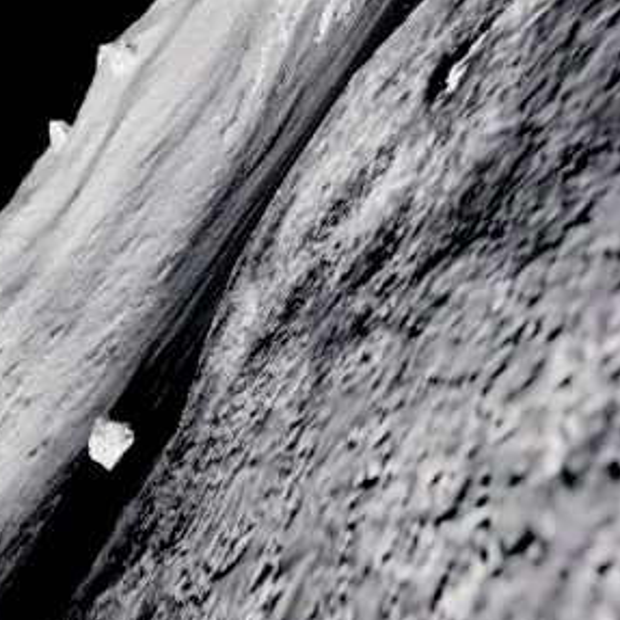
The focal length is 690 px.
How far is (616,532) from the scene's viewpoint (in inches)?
30.4

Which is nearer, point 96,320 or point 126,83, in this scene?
point 96,320

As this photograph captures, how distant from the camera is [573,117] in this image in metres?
1.33

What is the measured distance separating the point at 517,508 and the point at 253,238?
8.36 ft

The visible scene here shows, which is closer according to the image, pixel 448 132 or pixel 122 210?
pixel 448 132

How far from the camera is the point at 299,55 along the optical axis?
26588mm

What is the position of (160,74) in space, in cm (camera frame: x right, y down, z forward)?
(-1175, -1819, 5481)

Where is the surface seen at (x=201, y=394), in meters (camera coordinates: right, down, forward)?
(-0.44, 0.35, 2.76)

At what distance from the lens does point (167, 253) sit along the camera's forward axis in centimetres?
2969

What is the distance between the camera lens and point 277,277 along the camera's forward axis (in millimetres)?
2474

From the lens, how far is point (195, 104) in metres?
43.3

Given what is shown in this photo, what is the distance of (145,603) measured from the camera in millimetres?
1947

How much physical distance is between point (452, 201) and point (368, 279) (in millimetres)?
297

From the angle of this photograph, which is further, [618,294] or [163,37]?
[163,37]

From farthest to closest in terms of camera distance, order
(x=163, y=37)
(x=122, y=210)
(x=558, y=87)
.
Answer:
(x=163, y=37)
(x=122, y=210)
(x=558, y=87)

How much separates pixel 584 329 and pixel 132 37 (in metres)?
81.9

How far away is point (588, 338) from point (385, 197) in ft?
3.55

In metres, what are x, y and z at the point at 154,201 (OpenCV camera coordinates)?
(-8.39, -5.68, 37.06)

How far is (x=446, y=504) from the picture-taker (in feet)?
3.40

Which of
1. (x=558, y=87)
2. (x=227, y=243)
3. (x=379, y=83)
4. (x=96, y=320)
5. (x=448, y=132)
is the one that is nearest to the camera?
(x=558, y=87)

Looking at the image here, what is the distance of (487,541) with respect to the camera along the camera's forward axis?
927mm

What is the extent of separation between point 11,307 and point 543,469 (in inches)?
2188

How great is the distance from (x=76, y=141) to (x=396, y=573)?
3129 inches
